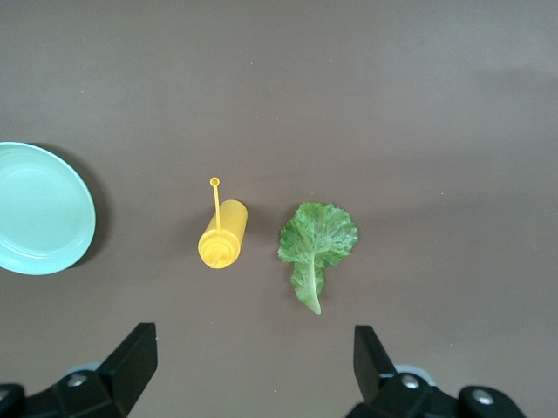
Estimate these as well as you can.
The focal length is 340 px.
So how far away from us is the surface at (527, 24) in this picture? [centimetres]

45.5 centimetres.

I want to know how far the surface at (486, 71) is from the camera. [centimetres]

47.0 centimetres.

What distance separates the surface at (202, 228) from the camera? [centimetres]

52.1 centimetres.

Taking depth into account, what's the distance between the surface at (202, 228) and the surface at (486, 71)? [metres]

0.469 metres.

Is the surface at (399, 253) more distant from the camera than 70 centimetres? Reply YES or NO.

NO.

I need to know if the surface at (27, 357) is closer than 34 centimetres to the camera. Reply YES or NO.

NO.

